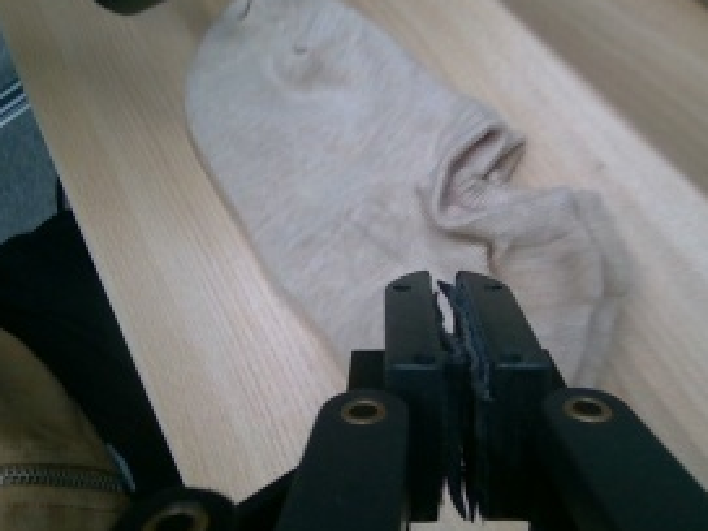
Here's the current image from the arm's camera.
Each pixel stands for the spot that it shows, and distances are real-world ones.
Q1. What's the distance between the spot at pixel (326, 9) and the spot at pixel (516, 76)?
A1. 81 mm

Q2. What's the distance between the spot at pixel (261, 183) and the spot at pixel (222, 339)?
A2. 56 mm

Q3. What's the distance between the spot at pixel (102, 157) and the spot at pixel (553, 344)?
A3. 186 mm

